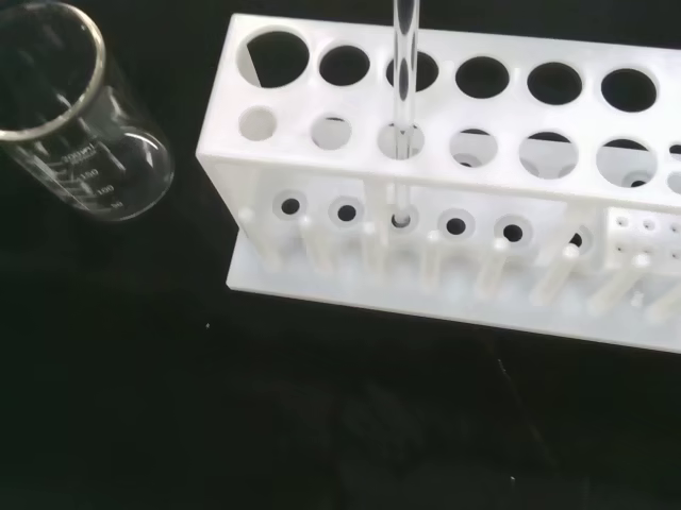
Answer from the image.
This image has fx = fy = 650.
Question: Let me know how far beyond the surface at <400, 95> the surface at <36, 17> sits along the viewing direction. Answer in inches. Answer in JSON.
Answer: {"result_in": 1.9}

